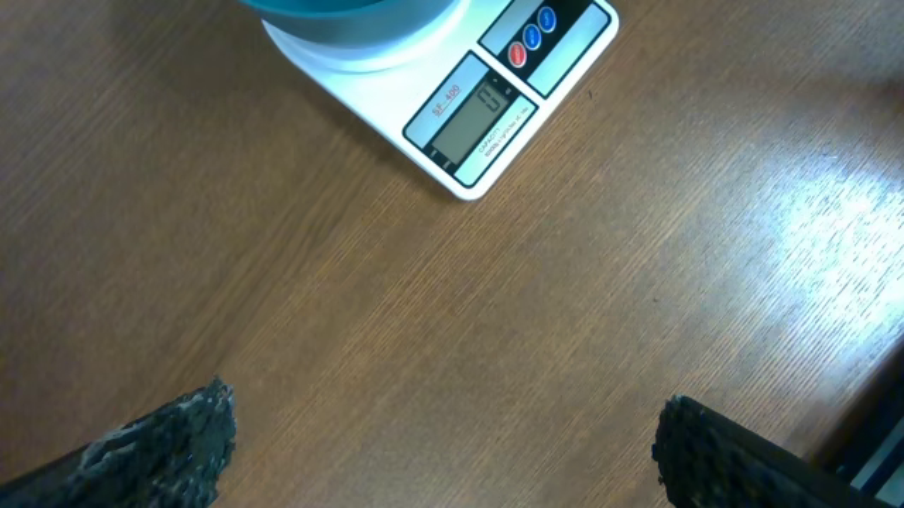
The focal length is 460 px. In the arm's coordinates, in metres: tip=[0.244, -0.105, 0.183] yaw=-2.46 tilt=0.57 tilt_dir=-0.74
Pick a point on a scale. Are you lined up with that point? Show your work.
Scale: pixel (456, 89)
Spot straight below the gripper: (480, 341)
Gap right in the picture ≈ -0.015 m
Gap up in the picture ≈ 0.155 m
Picture right, in the arm's axes = (cos(yaw), sin(yaw)) = (cos(-2.46), sin(-2.46)) = (-0.777, -0.630)
Picture up, in the arm's axes = (-sin(yaw), cos(yaw)) = (0.630, -0.777)
Move = gap right × picture right + gap up × picture up = -0.015 × (-0.777, -0.630) + 0.155 × (0.630, -0.777) = (0.109, -0.111) m
New position = tip + move = (0.244, -0.105) + (0.109, -0.111) = (0.353, -0.216) m
Length of the move = √(0.109² + (-0.111)²) = 0.156 m
Lined up (within 0.02 m)? 0.156 ≥ 0.02, so no
